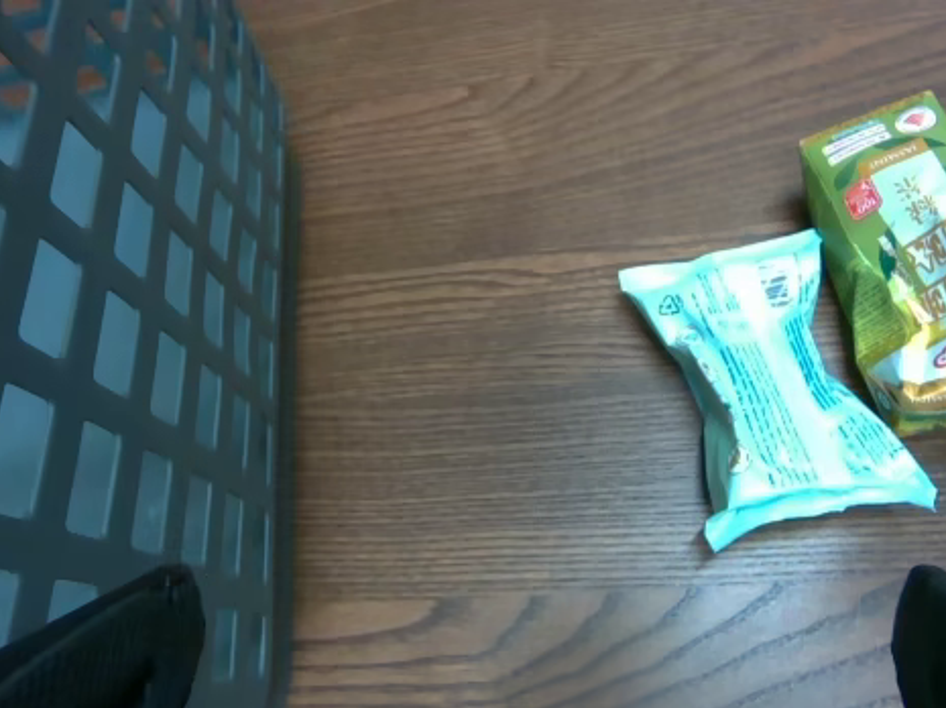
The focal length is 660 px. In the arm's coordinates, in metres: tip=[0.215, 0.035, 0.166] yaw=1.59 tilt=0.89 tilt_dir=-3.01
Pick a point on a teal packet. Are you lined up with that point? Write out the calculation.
Teal packet: pixel (806, 458)
Where the gripper would land if lowered vertically: (598, 643)
Gap right in the image ≈ 0.079 m
Gap up in the image ≈ 0.060 m
Image right, in the arm's axes = (cos(yaw), sin(yaw)) = (cos(1.59), sin(1.59)) = (-0.019, 1.000)
Image up, in the arm's axes = (-sin(yaw), cos(yaw)) = (-1.000, -0.019)
Move = gap right · image right + gap up · image up = 0.079 · (-0.019, 1.000) + 0.060 · (-1.000, -0.019) = (-0.062, 0.078) m
Goal = tip + move = (0.215, 0.035) + (-0.062, 0.078) = (0.153, 0.113) m
Length of the move = √((-0.062)² + 0.078²) = 0.100 m
Lined up (within 0.02 m)? 0.100 ≥ 0.02, so no
